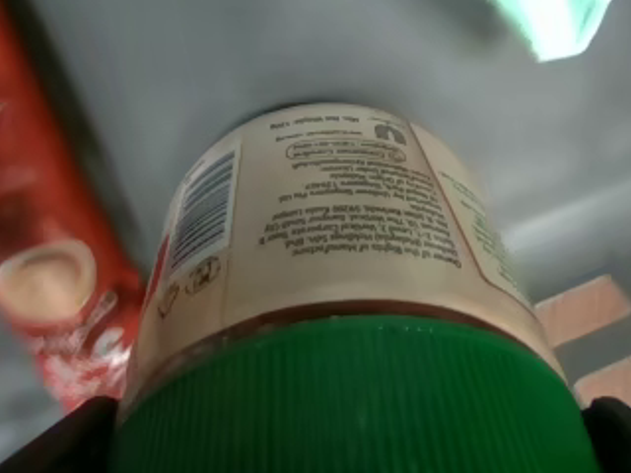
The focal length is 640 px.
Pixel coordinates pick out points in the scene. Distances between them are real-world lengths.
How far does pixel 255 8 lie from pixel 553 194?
93 millimetres

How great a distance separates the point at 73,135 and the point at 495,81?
0.087 metres

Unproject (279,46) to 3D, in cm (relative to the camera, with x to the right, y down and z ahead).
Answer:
(-0.7, -3.6, 11.9)

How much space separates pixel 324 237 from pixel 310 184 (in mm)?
14

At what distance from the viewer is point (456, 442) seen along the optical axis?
6.4cm

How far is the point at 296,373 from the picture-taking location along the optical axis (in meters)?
0.070

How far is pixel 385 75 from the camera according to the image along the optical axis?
0.423ft

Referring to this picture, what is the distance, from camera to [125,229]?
0.133 m

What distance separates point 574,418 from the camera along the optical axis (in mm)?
80

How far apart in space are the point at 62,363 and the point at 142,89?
0.058 metres

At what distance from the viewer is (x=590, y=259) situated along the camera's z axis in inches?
6.62

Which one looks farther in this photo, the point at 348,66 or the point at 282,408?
the point at 348,66

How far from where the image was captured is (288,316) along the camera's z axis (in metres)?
0.076

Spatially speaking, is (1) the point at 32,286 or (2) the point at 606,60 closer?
(1) the point at 32,286

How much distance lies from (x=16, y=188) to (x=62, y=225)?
1.0 centimetres

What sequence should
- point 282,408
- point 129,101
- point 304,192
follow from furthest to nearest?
point 129,101 > point 304,192 > point 282,408

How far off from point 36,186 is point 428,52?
7.8 cm

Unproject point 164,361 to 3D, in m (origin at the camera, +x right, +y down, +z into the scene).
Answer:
(-0.018, 0.015, 0.081)

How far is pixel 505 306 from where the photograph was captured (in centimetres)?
8.7

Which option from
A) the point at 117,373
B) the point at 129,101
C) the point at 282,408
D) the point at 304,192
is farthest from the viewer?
the point at 117,373

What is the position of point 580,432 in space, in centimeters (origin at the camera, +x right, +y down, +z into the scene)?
(3.3, 2.4, 7.8)

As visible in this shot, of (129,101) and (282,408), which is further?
(129,101)

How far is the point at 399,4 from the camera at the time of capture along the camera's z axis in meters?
0.121
